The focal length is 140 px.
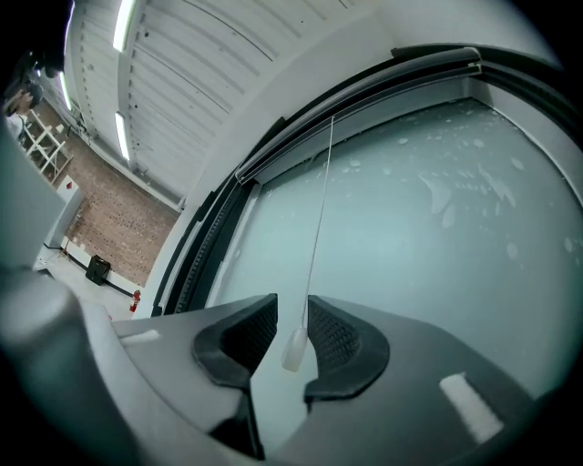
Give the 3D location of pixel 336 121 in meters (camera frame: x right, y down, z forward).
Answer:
(0.120, -0.277, 0.296)

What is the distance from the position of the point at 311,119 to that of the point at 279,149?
0.491ft

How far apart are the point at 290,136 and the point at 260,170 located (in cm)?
18.8

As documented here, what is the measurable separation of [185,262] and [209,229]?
0.480 ft

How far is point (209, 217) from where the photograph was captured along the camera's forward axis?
499mm

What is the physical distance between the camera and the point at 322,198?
1.014 ft

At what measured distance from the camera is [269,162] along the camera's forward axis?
46.9 centimetres

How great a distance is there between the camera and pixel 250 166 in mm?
521

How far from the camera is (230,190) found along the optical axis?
58.0 cm

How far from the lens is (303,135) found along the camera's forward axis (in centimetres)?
35.2

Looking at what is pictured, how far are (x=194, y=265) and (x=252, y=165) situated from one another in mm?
431

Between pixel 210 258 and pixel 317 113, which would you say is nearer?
pixel 317 113

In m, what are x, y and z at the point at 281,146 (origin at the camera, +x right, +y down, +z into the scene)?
(-0.031, -0.269, 0.414)

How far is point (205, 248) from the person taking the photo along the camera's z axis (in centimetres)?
43.8

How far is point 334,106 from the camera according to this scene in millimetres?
266
